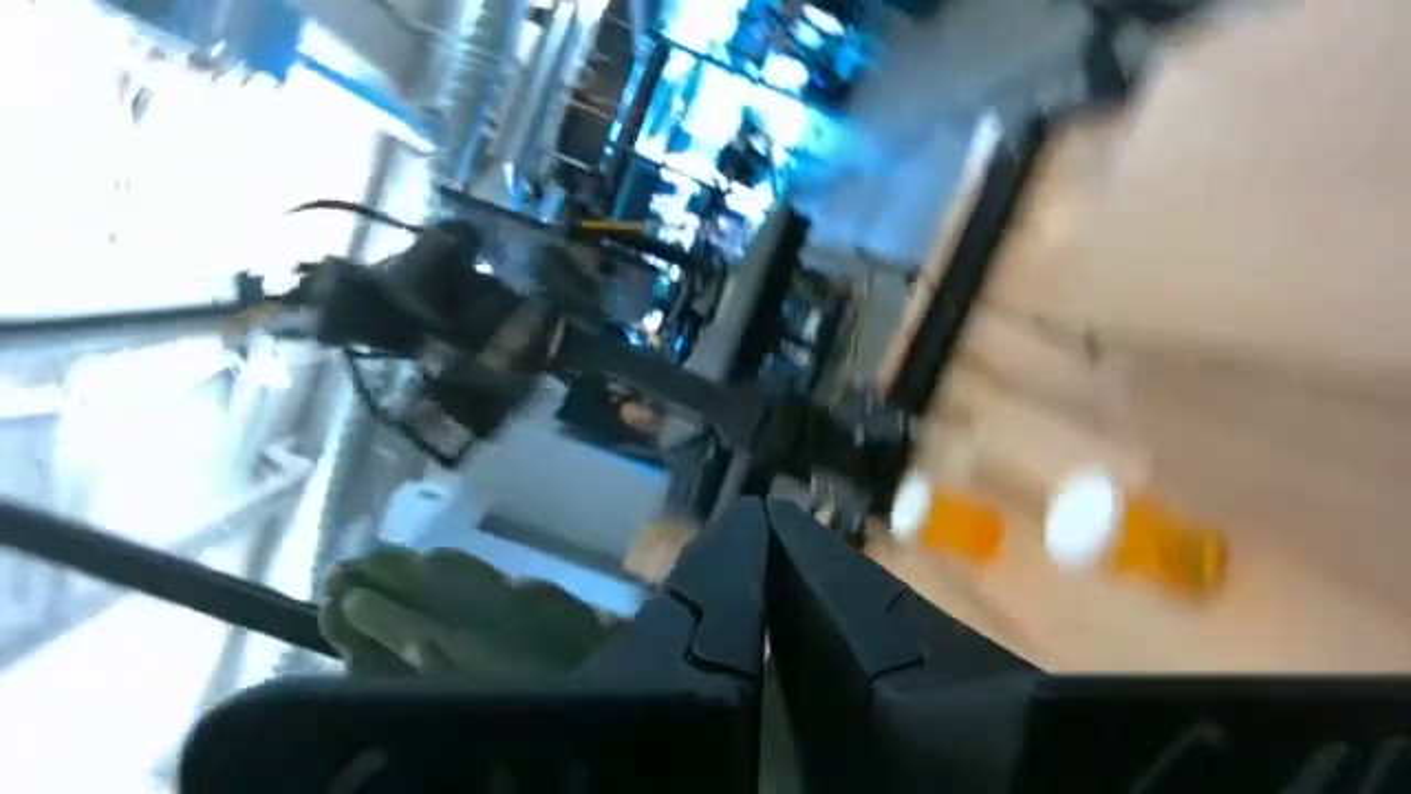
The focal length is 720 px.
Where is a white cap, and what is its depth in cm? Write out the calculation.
Location: (1085, 506)
Edge pixels: (1084, 470), (1084, 567)
Size in the image = 567 - 470 = 97 px
True size ≈ 4.7 cm
Distance = focal length × true size / size in the image = 720 × 4.7 / 97 = 34.9 cm
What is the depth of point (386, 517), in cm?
417.9
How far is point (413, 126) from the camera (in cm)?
406.4
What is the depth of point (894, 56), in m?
4.247
